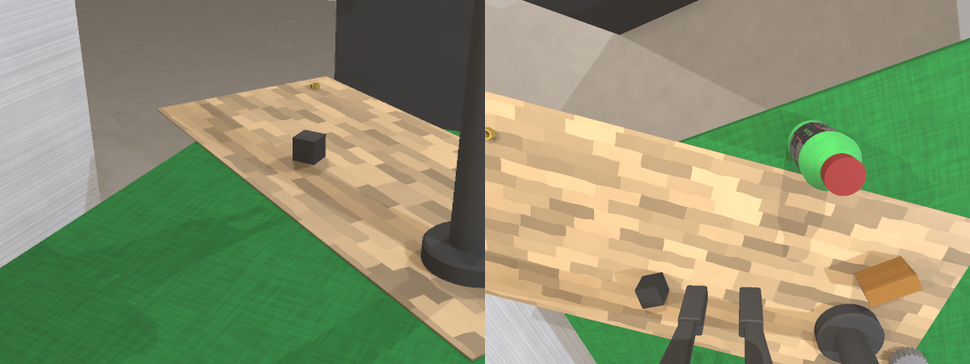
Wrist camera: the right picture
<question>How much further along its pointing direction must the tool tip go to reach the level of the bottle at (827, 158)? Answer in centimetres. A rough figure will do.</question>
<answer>12</answer>
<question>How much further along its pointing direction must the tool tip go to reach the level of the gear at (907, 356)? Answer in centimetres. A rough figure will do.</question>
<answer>20</answer>
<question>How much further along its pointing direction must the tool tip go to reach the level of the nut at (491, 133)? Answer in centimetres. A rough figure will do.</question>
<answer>22</answer>
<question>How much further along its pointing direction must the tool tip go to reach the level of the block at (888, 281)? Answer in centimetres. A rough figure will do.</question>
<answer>19</answer>
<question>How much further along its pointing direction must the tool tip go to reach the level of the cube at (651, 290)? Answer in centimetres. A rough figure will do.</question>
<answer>19</answer>
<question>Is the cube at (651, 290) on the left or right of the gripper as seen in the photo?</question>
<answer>left</answer>
